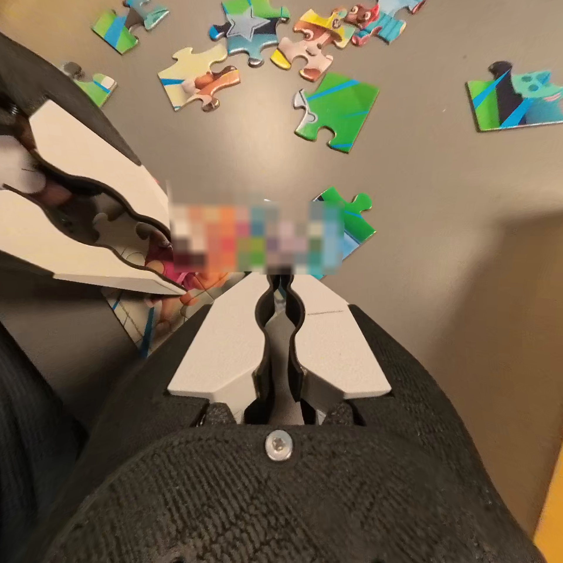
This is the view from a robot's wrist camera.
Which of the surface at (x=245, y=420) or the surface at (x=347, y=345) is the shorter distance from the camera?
the surface at (x=347, y=345)
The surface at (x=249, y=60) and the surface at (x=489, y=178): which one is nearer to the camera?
the surface at (x=489, y=178)
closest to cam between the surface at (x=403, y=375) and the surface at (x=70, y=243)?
the surface at (x=403, y=375)
